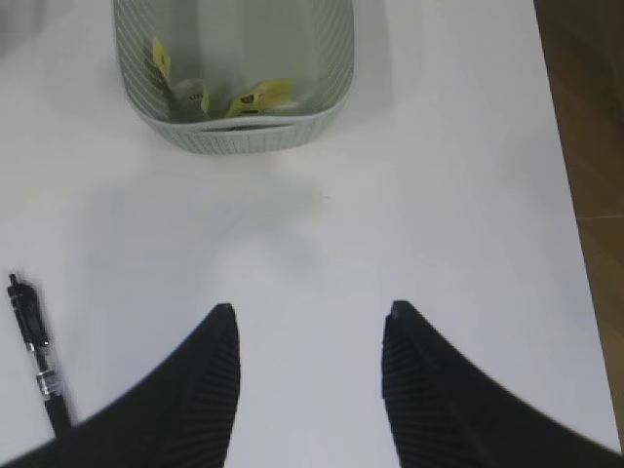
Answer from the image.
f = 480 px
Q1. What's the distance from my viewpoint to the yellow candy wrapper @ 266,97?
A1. 39.6 cm

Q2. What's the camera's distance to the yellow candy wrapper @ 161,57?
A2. 37.7 cm

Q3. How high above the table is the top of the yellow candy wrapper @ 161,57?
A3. 2.8 cm

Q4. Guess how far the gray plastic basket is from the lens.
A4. 40.6 cm

